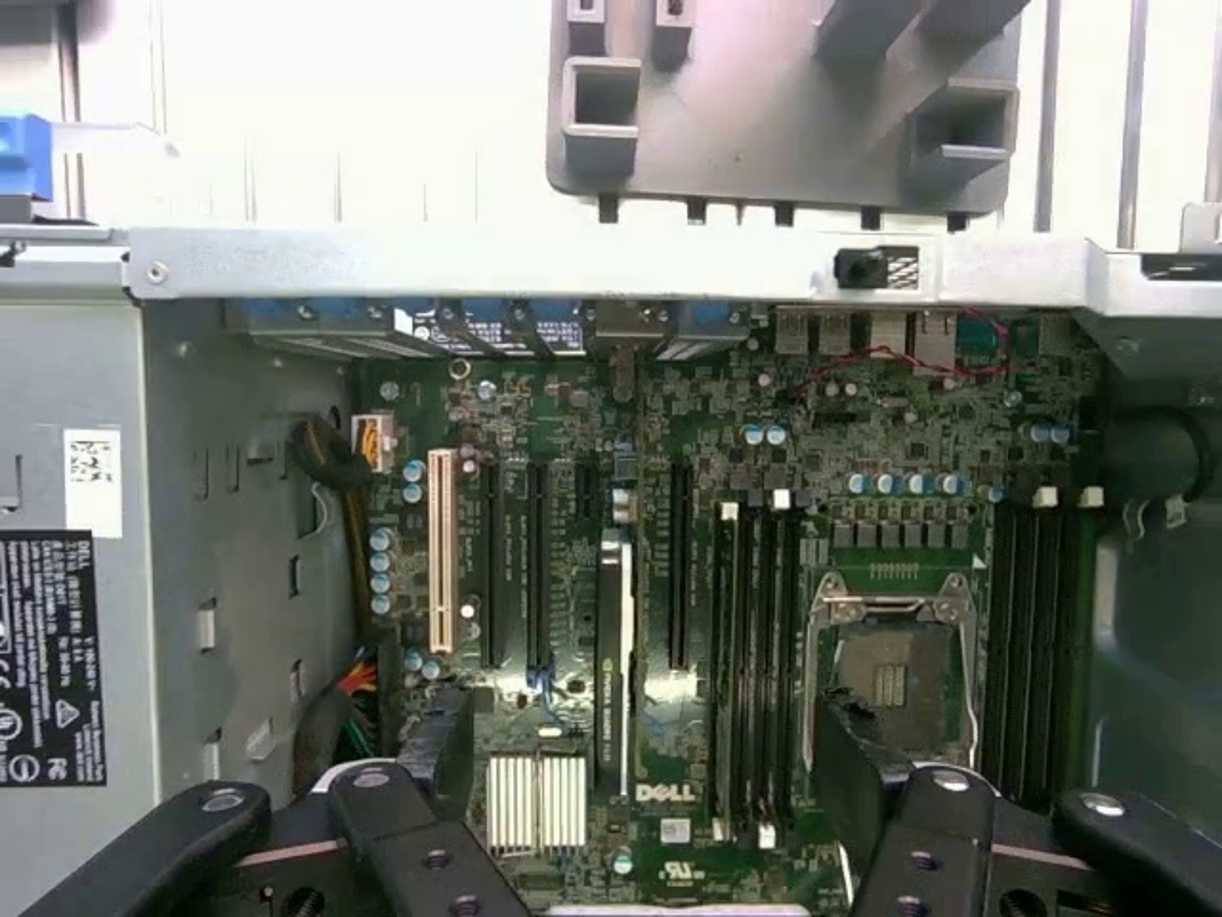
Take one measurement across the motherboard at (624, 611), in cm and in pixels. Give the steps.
Real size ≈ 27.2 cm
Edge pixels: (373, 611), (990, 611)
Size in pixels = 990 − 373 = 617 px
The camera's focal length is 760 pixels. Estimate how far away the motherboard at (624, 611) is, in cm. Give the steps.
Depth = focal length × real size / size in pixels = 760 × 27.2 / 617 = 33.5 cm
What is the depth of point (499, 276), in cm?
17.3
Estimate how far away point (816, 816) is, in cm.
33.9
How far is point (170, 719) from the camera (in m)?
0.191
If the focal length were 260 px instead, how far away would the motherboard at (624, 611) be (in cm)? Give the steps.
Depth = focal length × real size / size in pixels = 260 × 27.2 / 617 = 11.5 cm
